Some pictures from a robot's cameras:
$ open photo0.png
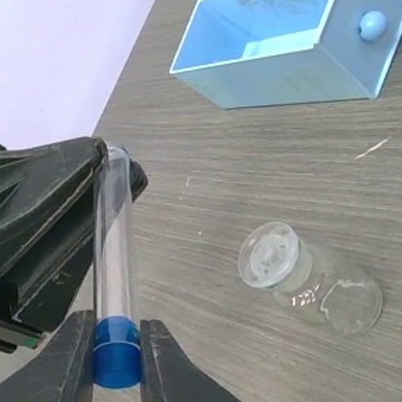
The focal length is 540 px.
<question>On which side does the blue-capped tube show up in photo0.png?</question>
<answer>left</answer>
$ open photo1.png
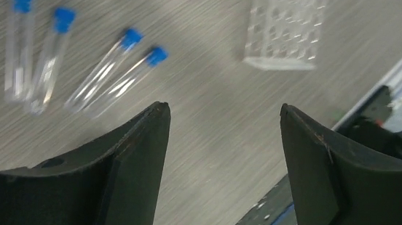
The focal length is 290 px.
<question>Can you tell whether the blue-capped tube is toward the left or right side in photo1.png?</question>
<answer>left</answer>
